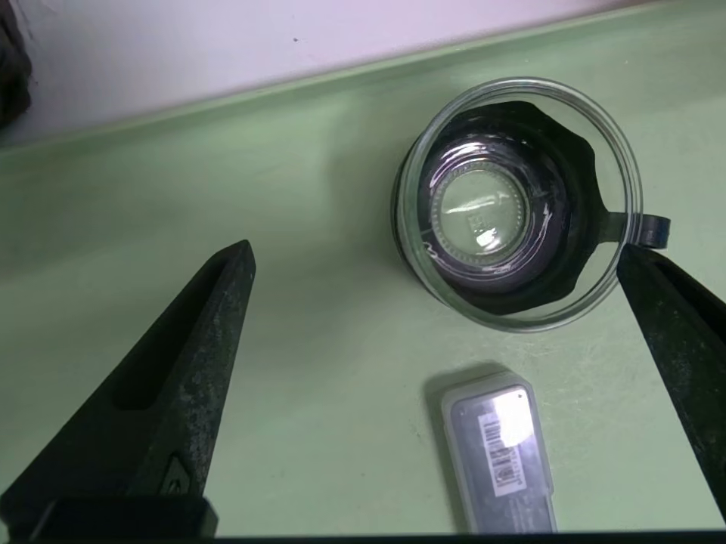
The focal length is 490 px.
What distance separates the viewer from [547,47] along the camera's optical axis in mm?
195

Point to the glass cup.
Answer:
(514, 205)

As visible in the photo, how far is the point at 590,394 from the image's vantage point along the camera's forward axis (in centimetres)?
20.3

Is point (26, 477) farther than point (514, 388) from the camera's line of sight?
No

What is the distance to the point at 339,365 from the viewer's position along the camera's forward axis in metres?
0.196

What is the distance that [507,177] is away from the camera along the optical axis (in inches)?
7.56

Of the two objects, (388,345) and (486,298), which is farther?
(388,345)

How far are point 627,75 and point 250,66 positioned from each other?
0.155m

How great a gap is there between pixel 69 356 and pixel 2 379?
2.4 cm

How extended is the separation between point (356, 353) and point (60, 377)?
11.1 cm

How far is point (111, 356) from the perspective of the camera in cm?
19.1

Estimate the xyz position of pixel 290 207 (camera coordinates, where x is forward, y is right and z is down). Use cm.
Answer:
(19.3, -2.8, -2.5)

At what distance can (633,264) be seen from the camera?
4.38 inches

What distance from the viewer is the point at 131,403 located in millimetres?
79

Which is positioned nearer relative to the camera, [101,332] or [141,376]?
[141,376]

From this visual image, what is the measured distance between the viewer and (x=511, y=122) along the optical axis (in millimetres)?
170

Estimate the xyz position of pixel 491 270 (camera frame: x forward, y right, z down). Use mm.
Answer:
(187, 51, -1)

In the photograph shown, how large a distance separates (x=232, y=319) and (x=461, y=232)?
0.375 ft
